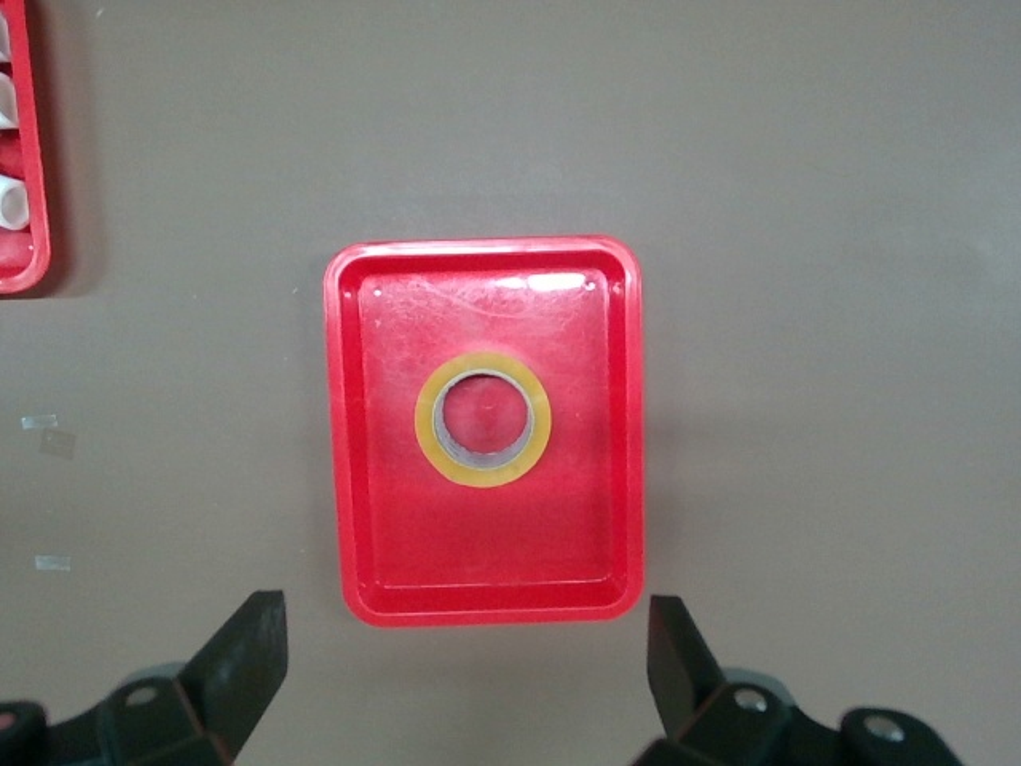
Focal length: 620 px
Provide the 3D position vector of the tape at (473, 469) in the camera's frame, axes x right, y down, z forward, in centimeters. -> [-3.4, 6.9, 50.8]
